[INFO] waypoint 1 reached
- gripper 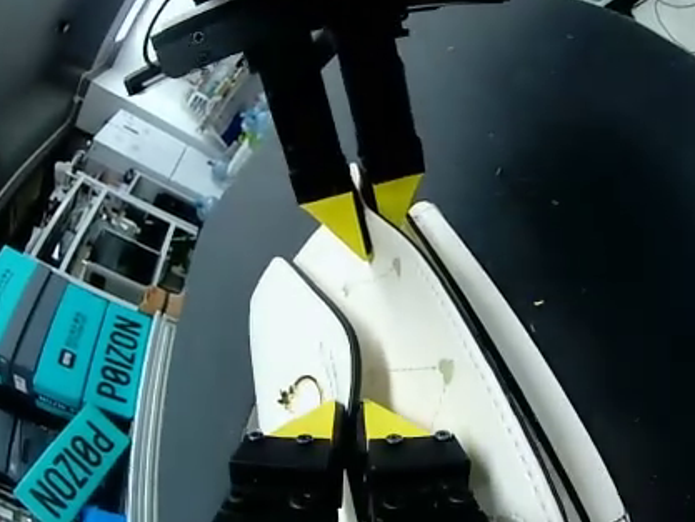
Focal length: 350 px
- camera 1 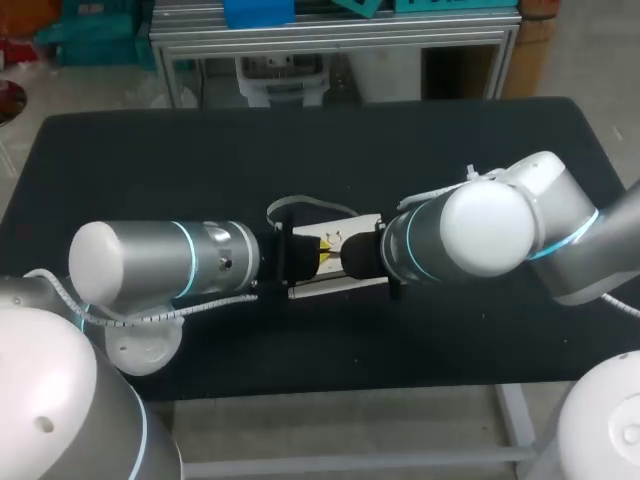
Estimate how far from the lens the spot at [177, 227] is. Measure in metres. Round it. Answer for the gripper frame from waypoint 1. About 3.69 meters.
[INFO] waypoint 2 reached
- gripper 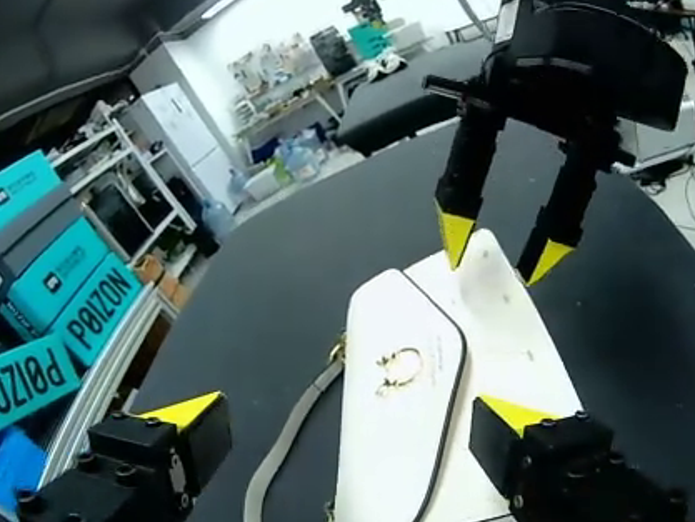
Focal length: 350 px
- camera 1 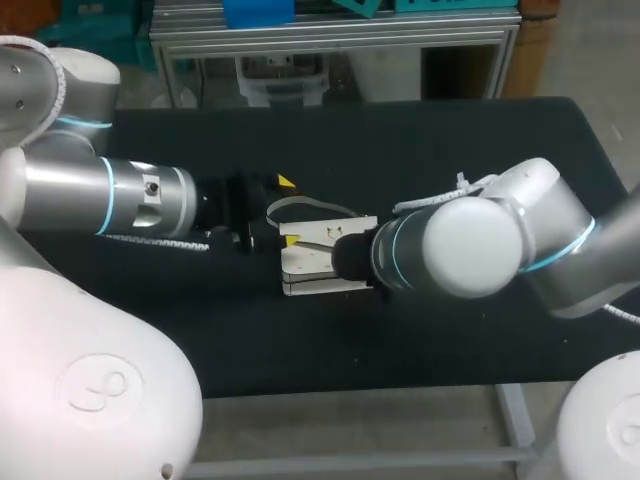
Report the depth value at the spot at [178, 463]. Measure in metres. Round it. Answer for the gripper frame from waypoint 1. About 0.35 meters.
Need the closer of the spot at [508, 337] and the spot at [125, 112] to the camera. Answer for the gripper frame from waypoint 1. The spot at [508, 337].
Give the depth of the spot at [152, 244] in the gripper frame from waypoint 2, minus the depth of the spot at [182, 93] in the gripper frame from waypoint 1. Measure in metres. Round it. -1.17 meters.
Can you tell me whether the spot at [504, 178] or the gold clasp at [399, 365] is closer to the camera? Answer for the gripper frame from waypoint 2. The gold clasp at [399, 365].
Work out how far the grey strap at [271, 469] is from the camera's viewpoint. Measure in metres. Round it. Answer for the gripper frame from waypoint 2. About 0.23 meters.
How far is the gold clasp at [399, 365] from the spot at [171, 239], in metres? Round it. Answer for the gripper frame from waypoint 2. About 4.10 meters.
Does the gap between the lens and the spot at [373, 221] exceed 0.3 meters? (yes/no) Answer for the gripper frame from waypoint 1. No.
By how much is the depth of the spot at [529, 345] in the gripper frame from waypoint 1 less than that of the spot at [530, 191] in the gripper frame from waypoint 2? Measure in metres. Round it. 0.23 meters.
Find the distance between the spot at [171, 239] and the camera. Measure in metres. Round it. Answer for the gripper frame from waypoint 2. About 3.72 meters.
